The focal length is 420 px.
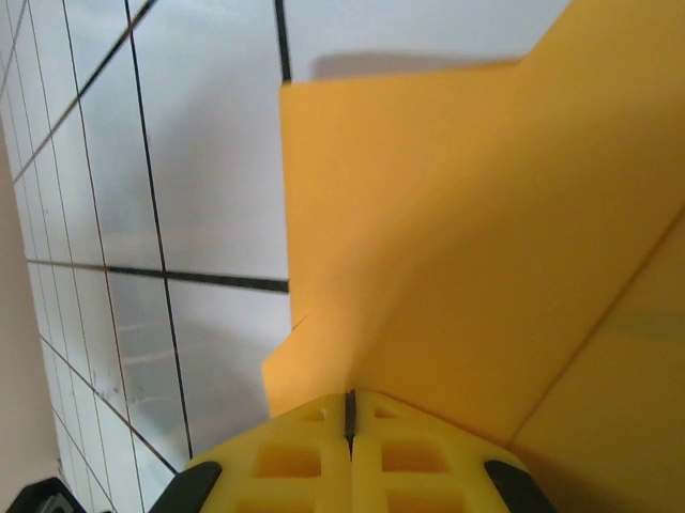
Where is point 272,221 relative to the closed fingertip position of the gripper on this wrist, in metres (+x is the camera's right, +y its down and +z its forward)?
(-0.021, -0.045, 0.020)

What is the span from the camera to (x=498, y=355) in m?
0.068

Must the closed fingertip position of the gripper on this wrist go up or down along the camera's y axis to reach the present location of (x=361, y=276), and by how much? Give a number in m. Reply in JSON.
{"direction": "up", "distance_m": 0.031}

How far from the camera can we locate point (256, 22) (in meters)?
0.105

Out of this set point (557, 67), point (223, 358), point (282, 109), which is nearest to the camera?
point (557, 67)

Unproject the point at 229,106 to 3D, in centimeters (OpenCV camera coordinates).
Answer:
(-3.2, -4.4, 12.0)

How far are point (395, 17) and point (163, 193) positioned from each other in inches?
4.85

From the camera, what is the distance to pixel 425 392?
79 mm

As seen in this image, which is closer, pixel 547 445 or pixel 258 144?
pixel 547 445

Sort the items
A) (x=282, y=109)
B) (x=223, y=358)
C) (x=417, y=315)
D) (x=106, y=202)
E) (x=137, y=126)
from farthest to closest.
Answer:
(x=106, y=202) → (x=137, y=126) → (x=223, y=358) → (x=282, y=109) → (x=417, y=315)

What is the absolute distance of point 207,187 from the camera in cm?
13.8

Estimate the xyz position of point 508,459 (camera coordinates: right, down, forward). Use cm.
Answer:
(2.5, 3.0, 6.3)

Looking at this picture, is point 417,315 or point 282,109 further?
point 282,109

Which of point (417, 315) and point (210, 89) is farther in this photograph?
point (210, 89)

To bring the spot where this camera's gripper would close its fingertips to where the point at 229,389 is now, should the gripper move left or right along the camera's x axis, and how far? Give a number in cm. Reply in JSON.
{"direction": "left", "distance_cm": 4.1}

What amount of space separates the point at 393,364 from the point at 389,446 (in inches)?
0.69

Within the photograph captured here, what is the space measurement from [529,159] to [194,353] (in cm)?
14.6

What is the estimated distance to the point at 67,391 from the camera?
1.461ft

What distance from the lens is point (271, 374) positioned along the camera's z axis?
0.403 ft

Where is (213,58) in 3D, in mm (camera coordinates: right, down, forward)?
(-38, -59, 123)

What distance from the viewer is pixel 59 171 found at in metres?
0.313

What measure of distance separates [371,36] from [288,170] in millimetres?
35

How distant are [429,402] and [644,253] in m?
0.044

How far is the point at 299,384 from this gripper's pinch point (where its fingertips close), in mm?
22

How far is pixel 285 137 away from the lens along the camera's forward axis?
0.100 meters

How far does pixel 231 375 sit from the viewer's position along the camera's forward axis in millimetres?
145

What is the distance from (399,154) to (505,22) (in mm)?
25
